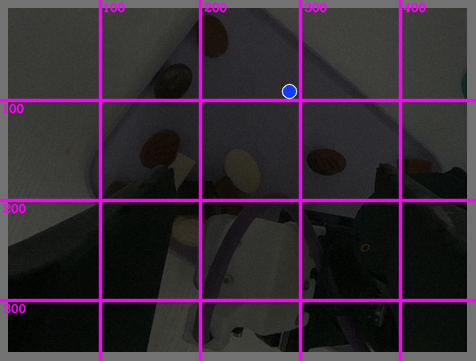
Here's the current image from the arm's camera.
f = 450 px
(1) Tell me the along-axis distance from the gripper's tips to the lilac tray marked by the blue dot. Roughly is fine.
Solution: Looks like 208 millimeters.
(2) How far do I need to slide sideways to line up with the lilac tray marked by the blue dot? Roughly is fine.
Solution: Approximately 13 millimeters to the right.
